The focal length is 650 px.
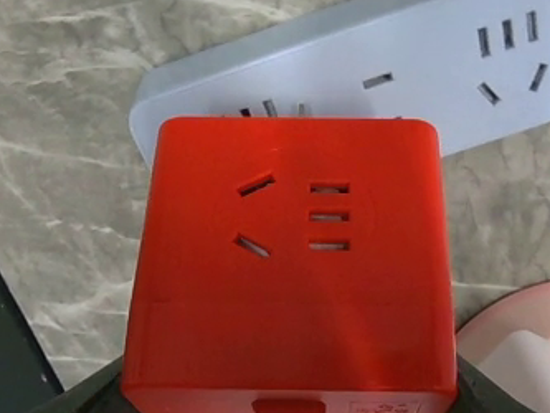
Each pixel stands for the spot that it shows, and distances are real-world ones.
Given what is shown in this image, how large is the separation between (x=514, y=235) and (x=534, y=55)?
3.32 inches

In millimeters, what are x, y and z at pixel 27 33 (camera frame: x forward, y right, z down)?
(185, -66, -46)

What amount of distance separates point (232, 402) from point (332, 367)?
0.020 metres

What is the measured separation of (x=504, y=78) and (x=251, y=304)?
0.101 meters

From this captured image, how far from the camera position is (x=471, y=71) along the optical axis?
6.73 inches

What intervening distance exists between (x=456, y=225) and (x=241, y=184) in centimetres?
12.5

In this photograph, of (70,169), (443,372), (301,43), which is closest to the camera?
(443,372)

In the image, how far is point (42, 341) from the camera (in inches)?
9.44

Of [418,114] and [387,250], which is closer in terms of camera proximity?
[387,250]

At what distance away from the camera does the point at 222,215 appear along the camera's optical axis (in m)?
0.124

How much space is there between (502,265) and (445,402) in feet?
0.471

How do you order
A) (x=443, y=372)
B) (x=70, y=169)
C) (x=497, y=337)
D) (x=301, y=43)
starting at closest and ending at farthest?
(x=443, y=372) < (x=301, y=43) < (x=70, y=169) < (x=497, y=337)

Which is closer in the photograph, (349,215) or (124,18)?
(349,215)

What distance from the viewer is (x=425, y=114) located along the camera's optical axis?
0.578 feet

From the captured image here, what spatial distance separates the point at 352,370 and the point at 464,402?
19 mm

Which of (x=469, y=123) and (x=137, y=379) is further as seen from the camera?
(x=469, y=123)

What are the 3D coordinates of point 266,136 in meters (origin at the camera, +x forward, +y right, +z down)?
(0.134, -0.001, -0.014)

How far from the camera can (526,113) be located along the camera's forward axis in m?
0.178

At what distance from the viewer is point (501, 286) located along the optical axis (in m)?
0.247

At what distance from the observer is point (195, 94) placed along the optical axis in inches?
6.66

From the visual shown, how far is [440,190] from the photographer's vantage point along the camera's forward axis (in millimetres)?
128

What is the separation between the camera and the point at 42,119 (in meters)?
0.197

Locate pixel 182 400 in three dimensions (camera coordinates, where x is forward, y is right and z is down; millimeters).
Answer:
(113, -16, 34)
